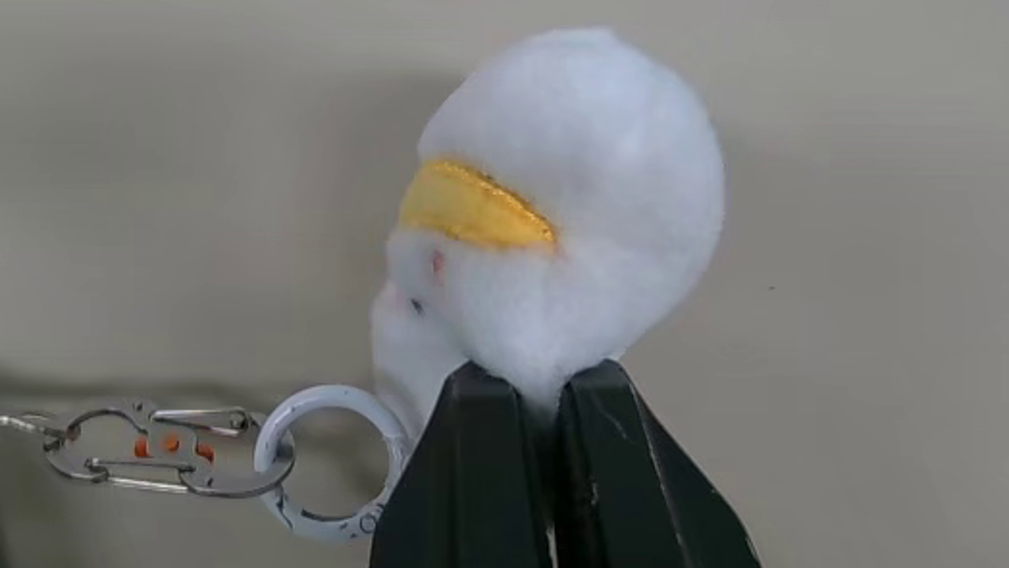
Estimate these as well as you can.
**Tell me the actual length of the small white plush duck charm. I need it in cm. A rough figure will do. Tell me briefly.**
A ruler laid along the small white plush duck charm would read about 5 cm.

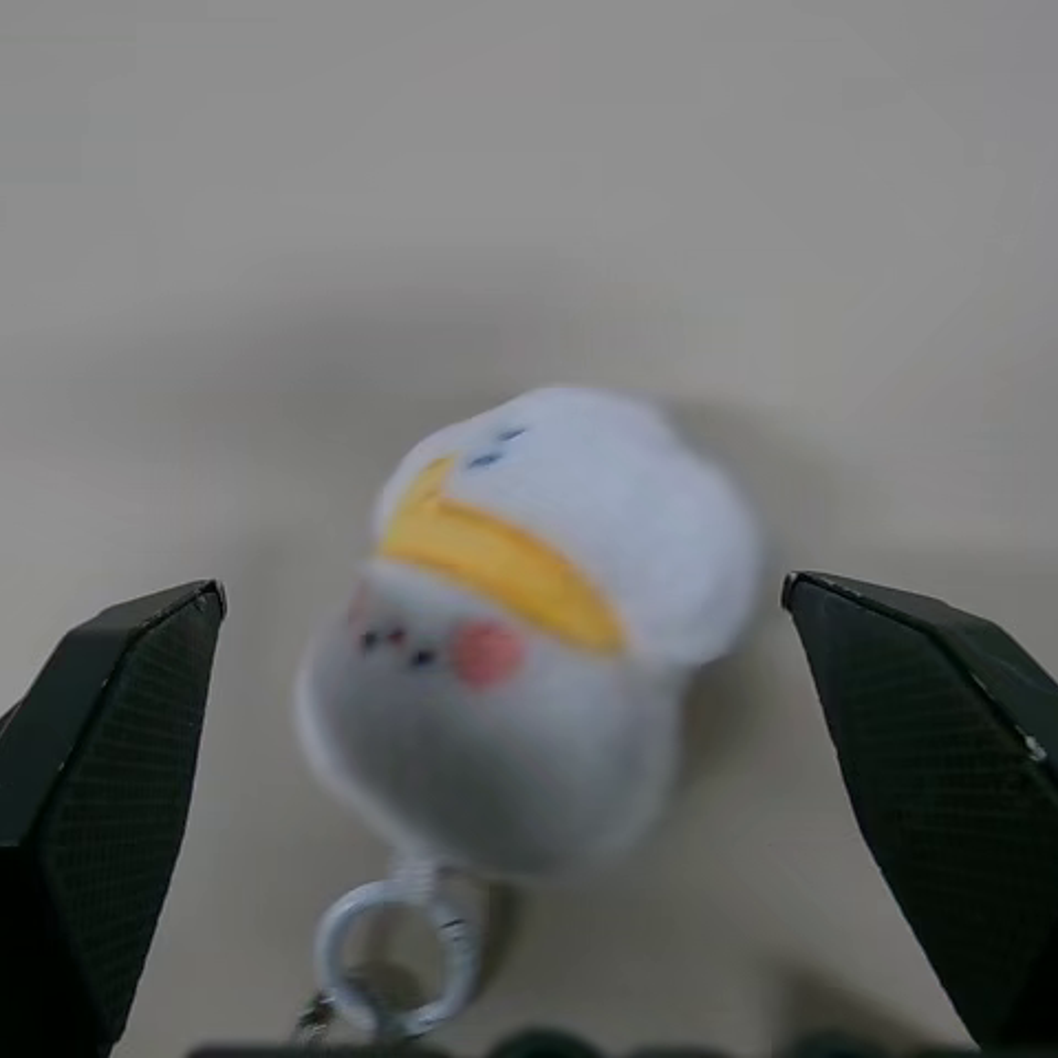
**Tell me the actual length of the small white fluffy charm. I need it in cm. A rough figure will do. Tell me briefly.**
A ruler laid along the small white fluffy charm would read about 6 cm.

